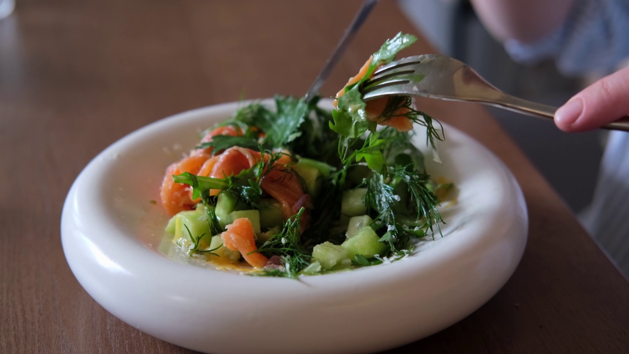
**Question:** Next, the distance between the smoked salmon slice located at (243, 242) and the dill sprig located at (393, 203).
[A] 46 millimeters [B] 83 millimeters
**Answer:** [B]

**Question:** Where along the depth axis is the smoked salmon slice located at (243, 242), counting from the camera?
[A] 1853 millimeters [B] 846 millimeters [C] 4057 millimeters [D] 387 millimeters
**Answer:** [D]

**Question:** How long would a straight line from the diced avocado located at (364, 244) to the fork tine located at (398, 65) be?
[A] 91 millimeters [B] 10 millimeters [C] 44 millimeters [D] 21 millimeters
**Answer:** [A]

